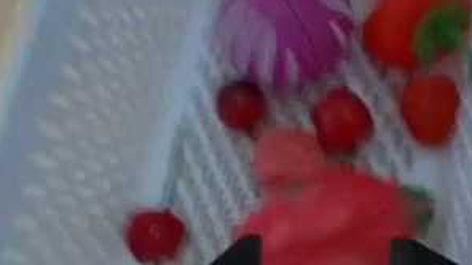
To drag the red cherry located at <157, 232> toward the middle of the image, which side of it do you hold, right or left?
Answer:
right
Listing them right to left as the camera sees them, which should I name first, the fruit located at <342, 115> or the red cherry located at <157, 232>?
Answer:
the fruit
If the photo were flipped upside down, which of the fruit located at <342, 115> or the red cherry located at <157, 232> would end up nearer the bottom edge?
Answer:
the fruit
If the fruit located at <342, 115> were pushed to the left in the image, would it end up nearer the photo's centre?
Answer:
yes
